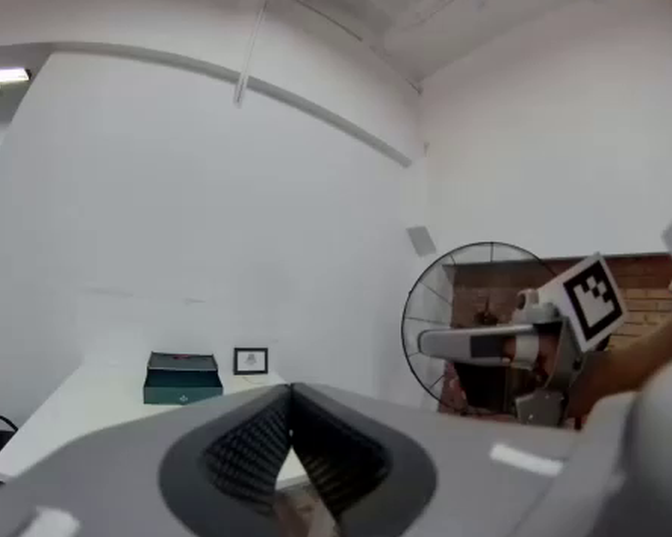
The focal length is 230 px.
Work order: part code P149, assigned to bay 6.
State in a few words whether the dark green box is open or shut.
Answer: It's open.
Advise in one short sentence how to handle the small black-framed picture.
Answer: Grip it gently by the edges of its frame and avoid pressing on the front.
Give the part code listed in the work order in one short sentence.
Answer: The part code is P149.
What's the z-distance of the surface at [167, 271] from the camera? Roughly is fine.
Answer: Around 69 cm.
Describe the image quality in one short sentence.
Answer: The image is bright but somewhat soft and grainy, with wide-angle distortion.
